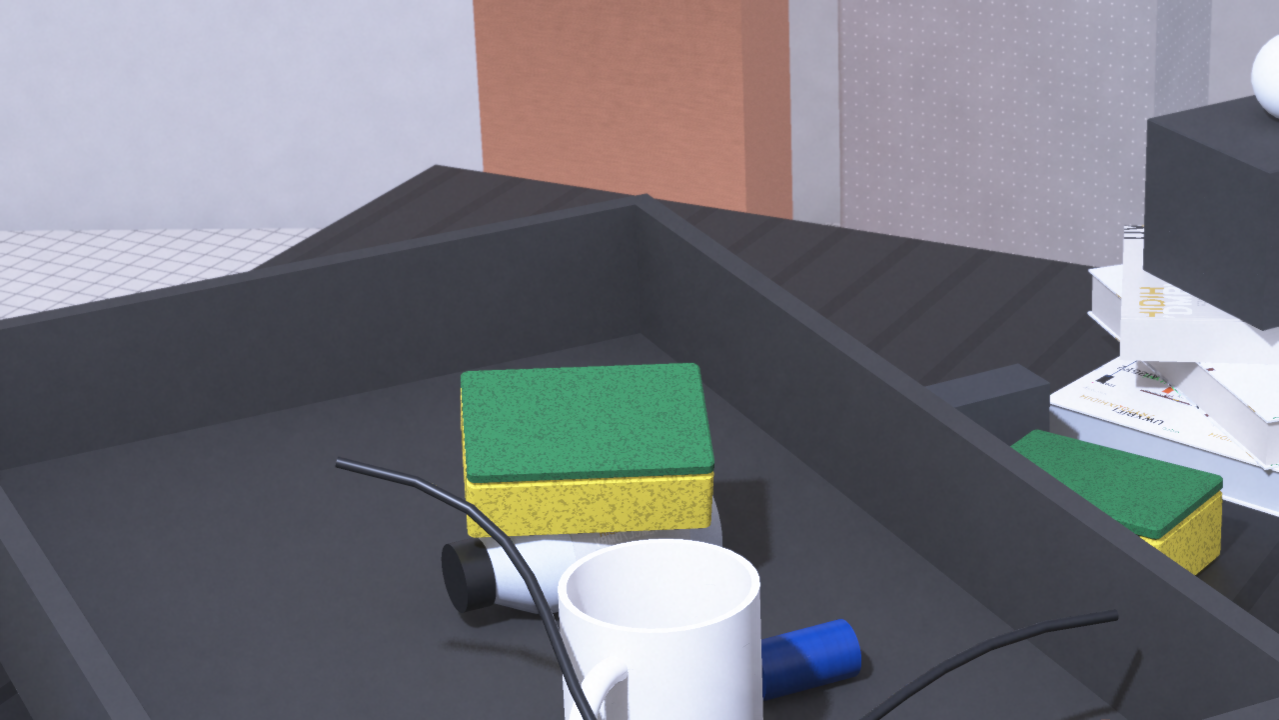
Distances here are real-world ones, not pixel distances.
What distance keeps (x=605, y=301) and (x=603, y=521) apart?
319mm

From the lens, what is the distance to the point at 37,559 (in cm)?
119.9

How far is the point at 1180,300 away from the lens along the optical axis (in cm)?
141.7

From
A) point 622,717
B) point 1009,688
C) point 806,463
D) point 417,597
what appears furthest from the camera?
point 806,463

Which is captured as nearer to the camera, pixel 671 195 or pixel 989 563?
pixel 989 563

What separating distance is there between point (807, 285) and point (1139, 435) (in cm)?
28.7

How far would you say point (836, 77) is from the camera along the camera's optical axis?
11.985 feet

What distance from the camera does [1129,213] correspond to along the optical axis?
2.77 m

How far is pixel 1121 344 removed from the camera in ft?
4.62

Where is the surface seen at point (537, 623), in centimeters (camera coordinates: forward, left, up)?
(128.5, 4.4, -11.3)

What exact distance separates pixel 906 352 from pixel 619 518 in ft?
1.09

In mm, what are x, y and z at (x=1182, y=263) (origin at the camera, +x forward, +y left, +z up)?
(1422, -258, 46)

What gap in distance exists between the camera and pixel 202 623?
4.256ft

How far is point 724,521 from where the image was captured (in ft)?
4.49

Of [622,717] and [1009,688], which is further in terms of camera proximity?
[1009,688]

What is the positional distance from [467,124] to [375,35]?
6.21 inches

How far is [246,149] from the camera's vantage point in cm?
374.9
